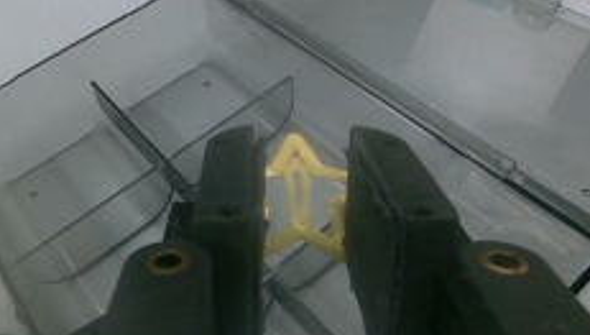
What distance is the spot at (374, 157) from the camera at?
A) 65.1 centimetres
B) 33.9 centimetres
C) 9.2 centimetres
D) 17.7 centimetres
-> C
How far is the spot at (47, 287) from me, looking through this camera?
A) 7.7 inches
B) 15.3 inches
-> A
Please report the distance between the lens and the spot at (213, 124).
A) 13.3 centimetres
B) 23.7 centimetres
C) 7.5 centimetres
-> B
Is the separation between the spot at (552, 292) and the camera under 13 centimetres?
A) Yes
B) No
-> A
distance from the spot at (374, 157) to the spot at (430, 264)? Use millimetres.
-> 22 millimetres
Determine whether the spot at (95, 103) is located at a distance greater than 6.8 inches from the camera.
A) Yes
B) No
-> A
